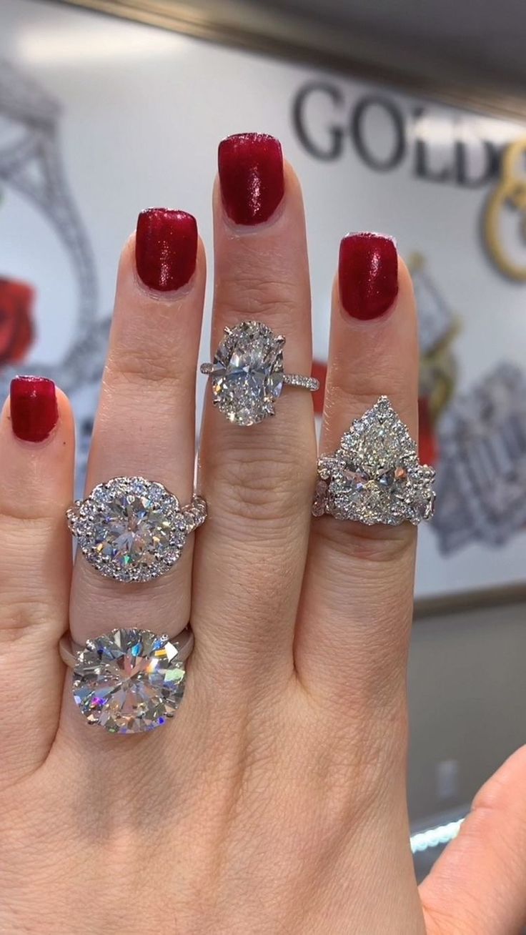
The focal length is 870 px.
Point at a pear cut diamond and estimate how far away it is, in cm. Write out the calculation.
Location: (376, 473)
Opposite edges: (362, 522), (388, 399)
Apparent size = √((388 - 362)² + (522 - 399)²) = 126 px
Physical size ≈ 1.9 cm
Depth = focal length · physical size / apparent size = 870 · 1.9 / 126 = 13.1 cm
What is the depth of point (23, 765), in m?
0.139
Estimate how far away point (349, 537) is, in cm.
14.3
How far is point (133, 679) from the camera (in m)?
0.132
